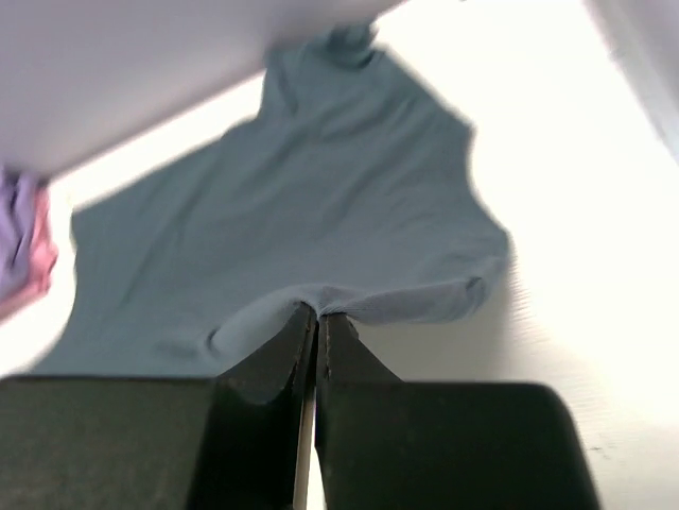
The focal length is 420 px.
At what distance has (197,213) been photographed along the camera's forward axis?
24.33 inches

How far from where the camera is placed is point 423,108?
517 millimetres

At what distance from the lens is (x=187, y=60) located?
588 millimetres

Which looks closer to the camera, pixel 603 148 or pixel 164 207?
pixel 603 148

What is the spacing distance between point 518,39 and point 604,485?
0.479m

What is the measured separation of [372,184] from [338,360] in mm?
450

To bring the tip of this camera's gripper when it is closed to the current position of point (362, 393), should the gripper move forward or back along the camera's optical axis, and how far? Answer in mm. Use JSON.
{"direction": "back", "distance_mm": 116}

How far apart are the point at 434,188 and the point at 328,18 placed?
0.967ft

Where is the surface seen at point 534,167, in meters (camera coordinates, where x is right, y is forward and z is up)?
(0.212, 0.450, 0.102)

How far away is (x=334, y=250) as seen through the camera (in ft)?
1.661

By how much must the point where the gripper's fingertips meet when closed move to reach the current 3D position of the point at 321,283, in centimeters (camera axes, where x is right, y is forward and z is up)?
(-1.5, 34.6, -0.9)

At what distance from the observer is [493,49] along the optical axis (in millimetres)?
501

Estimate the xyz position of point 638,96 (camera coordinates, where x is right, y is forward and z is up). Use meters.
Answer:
(0.310, 0.427, 0.172)

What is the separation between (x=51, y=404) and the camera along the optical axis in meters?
0.032

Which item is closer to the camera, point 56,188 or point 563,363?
point 563,363

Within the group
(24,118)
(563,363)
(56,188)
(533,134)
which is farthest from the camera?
(56,188)

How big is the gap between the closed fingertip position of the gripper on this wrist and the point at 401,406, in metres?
0.118

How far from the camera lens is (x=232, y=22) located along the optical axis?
549mm

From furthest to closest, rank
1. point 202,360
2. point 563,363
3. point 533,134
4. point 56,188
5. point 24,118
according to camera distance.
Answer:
point 56,188
point 24,118
point 202,360
point 533,134
point 563,363

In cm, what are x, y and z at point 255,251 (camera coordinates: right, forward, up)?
(-11.5, 56.3, 1.4)

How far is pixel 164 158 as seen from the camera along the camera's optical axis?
674 mm

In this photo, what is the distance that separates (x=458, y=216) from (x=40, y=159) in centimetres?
70.9

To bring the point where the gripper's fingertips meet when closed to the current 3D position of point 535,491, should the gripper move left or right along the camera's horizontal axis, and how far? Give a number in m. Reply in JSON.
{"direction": "right", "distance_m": 0.020}

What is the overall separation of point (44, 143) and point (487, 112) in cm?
69.2

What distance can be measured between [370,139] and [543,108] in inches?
8.01

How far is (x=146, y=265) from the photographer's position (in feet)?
2.083

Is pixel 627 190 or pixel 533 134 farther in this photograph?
pixel 533 134
